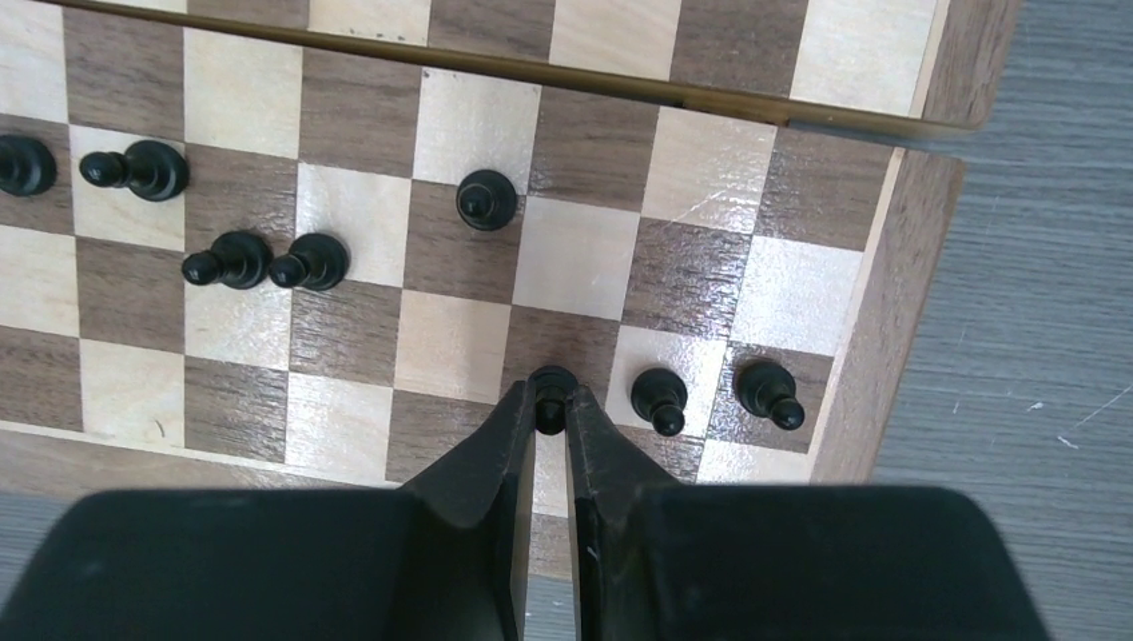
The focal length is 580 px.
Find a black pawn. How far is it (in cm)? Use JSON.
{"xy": [659, 393], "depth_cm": 15.5}
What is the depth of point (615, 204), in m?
0.153
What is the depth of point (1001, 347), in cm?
18.6
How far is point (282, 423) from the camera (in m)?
0.170
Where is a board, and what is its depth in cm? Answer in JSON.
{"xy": [722, 241], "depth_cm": 15.5}
